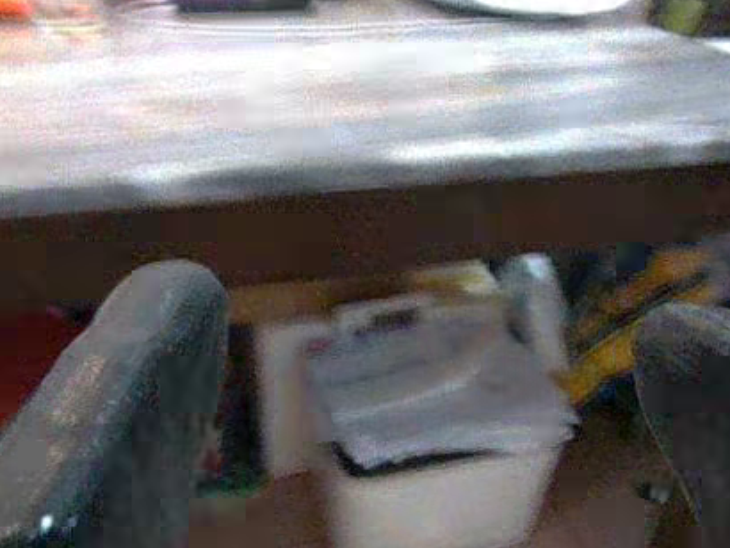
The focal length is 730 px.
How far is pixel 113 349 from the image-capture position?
7.4cm

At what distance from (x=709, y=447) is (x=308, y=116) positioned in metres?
0.403

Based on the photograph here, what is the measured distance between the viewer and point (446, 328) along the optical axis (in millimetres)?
1034

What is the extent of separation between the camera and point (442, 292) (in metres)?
1.082

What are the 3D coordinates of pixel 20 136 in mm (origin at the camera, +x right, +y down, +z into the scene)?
(-192, -77, 410)

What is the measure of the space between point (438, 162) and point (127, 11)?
48.3cm

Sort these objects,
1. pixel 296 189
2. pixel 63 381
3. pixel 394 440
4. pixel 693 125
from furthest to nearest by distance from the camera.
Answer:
pixel 394 440
pixel 693 125
pixel 296 189
pixel 63 381

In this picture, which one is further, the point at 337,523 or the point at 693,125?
the point at 337,523

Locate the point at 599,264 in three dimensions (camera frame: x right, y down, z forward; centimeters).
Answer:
(35.7, -1.5, 108.8)

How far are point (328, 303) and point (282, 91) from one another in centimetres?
52.2

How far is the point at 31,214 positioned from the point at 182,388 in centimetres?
31.4

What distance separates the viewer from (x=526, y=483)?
947 mm

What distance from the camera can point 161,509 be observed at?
0.251 ft

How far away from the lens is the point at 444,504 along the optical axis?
0.923 m

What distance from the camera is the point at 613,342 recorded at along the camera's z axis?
3.354 ft

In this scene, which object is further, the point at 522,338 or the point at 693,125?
the point at 522,338

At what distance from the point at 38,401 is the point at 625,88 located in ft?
1.889

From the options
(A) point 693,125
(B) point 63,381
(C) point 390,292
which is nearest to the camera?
(B) point 63,381

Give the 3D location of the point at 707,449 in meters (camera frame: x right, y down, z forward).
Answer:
(0.041, 0.021, 0.086)

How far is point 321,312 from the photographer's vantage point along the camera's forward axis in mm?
1004

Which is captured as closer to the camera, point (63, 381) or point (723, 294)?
point (63, 381)

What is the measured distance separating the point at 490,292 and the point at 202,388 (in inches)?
40.63

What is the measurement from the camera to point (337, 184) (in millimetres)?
396
